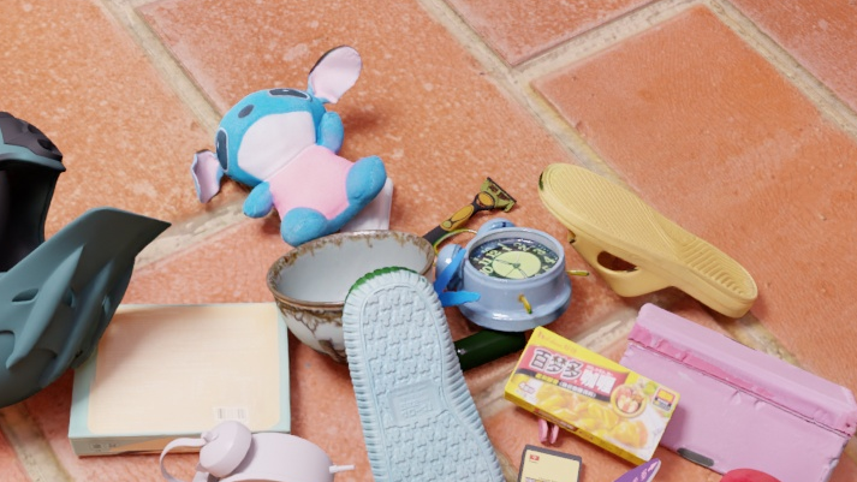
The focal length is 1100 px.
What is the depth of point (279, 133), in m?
1.091
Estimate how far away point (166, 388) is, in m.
1.004
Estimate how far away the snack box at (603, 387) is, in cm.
104.7
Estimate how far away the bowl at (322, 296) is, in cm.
104.7
